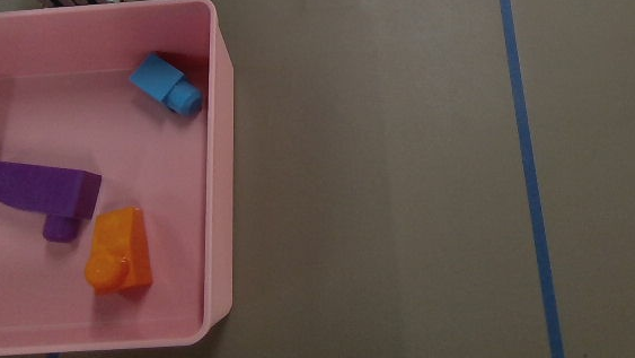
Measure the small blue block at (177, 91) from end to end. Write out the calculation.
Physical size ~ 6.3 cm
Edges: (140, 66), (200, 107)
Size in pixels = sqrt((200 - 140)**2 + (107 - 66)**2) = 73 px
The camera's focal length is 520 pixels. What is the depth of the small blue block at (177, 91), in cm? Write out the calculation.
Distance = focal length * physical size / size in pixels = 520 * 6.3 / 73 = 44.9 cm
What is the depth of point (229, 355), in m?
0.406
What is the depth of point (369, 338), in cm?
40.7
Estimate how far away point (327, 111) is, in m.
0.470
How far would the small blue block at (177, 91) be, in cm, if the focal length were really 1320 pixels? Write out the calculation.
Distance = focal length * physical size / size in pixels = 1320 * 6.3 / 73 = 113.9 cm
